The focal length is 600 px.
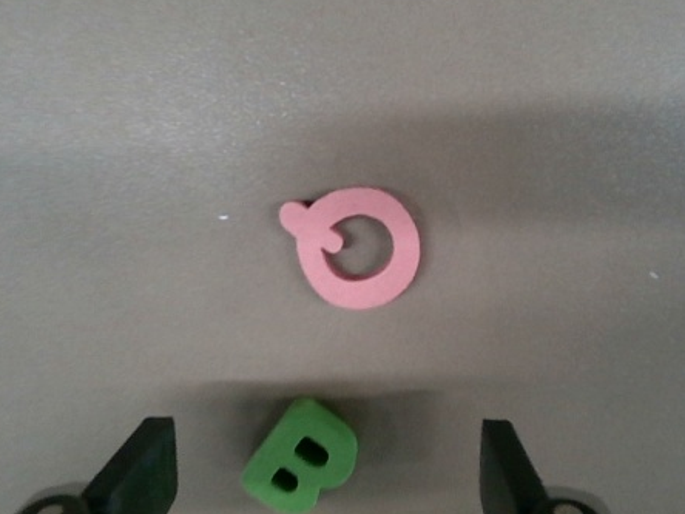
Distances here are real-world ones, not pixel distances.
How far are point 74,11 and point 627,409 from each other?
18.9cm

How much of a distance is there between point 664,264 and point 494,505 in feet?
0.261

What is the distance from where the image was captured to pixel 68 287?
17.6 cm

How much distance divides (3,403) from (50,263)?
4.7 cm

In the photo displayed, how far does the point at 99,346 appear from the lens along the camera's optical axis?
0.179m

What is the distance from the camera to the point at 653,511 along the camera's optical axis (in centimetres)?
17.4

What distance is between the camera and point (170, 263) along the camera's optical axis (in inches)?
6.77

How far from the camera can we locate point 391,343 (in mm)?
171

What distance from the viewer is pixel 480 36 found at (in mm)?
153

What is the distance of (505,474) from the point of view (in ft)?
0.413

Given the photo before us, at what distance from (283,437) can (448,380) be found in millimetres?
49

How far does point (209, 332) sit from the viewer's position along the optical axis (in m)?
0.175

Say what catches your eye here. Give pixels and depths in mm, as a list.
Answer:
- pink letter [360,252]: 166 mm

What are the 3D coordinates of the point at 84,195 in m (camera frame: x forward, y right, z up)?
(0.170, -0.073, 0.017)

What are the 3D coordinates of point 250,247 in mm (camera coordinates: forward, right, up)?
(169, -26, 3)
